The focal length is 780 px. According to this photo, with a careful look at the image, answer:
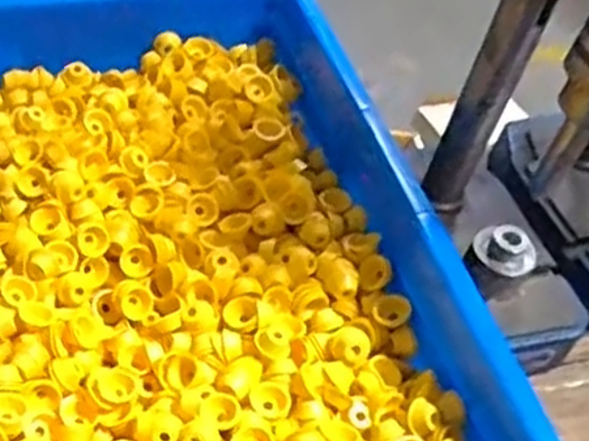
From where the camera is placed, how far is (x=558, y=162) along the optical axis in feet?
1.68

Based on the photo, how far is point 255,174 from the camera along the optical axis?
61.8 centimetres

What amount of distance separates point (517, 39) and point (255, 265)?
21.9 centimetres

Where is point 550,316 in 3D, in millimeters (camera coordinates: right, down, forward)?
(174, 69, 578)

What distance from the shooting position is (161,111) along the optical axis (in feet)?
2.07

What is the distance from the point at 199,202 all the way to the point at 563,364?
0.30 meters

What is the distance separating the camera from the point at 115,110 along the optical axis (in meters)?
0.63

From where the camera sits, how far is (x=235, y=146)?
2.064 feet

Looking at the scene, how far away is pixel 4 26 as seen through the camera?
2.060 feet

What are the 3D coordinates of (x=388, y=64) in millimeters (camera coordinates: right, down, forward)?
(166, -286, 1552)

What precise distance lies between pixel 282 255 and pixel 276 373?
9.7 centimetres

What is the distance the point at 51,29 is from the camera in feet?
2.11

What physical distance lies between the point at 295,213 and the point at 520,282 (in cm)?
16.7

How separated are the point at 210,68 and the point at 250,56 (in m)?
0.05

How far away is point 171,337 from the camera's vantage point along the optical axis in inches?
20.28

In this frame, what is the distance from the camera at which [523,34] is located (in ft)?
1.75

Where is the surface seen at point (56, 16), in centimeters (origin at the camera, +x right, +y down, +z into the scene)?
(-19.5, -16.7, 63.5)

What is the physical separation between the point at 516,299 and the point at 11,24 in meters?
0.44
